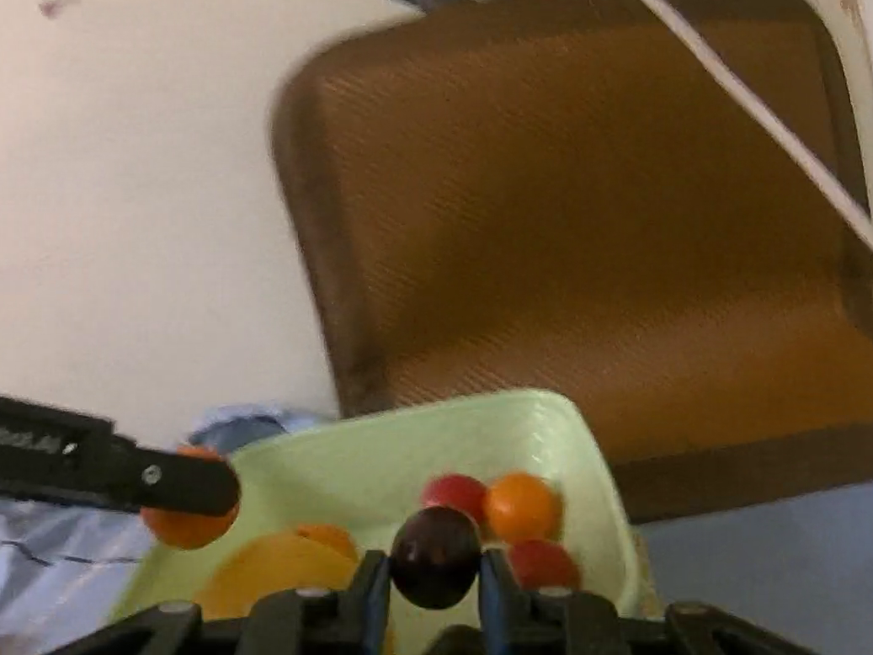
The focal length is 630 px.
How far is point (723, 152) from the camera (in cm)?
32.8
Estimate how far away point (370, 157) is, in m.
0.344
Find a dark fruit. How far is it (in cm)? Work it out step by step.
Pixel: (434, 554)
Edges: (435, 507), (435, 609)
Span in pixels = 609 − 507 = 102 px
Real span ≈ 2.3 cm
Depth = focal length × real span / span in pixels = 630 × 2.3 / 102 = 14.2 cm
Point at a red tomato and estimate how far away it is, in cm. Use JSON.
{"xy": [537, 561], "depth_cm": 19.8}
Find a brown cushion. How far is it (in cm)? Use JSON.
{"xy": [523, 189], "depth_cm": 34.5}
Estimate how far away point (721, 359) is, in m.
0.360
